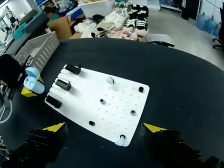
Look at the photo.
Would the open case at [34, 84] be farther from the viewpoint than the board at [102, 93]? No
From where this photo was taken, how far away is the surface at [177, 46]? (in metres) Roughly 1.301 metres
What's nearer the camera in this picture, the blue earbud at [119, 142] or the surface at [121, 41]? The blue earbud at [119, 142]
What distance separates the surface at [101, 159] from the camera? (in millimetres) Roughly 190 millimetres
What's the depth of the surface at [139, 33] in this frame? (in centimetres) Roughly 68.4 centimetres
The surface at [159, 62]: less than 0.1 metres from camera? No
